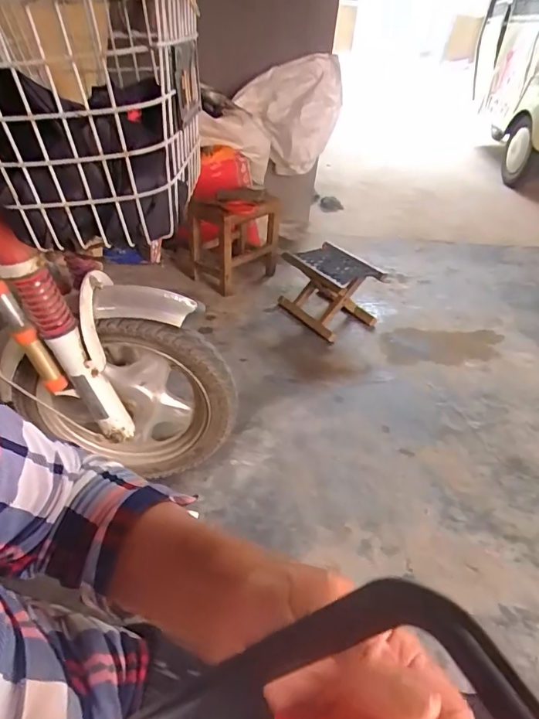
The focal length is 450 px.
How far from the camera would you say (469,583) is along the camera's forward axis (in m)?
0.843

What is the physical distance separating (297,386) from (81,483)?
0.924 metres

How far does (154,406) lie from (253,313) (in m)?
0.731

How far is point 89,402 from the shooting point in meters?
0.751

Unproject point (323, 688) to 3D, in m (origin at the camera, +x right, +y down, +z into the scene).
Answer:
(0.026, 0.161, 0.222)

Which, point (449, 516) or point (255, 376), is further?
point (255, 376)

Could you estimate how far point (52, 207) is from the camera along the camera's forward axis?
0.512 meters

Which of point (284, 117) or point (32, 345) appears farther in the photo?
point (284, 117)

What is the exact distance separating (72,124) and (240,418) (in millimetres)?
791

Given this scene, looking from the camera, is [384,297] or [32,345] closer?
[32,345]

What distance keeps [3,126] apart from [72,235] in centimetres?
12.4

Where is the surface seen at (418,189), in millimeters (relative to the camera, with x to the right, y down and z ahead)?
(844, -962, 2556)

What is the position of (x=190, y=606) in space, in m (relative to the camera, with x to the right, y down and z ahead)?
(-0.045, 0.139, 0.255)

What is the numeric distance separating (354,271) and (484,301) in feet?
1.989

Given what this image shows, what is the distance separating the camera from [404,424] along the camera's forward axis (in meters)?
1.148

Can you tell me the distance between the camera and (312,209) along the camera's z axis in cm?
249.8

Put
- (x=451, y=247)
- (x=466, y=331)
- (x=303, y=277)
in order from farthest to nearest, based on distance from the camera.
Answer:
(x=451, y=247) → (x=303, y=277) → (x=466, y=331)

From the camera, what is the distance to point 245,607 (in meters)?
0.222

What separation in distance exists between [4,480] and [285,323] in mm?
1250

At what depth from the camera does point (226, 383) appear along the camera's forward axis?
2.719 ft

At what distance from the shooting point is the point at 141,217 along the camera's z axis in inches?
20.68

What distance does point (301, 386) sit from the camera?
4.085ft

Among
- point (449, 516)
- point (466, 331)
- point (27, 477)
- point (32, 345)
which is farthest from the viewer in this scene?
point (466, 331)
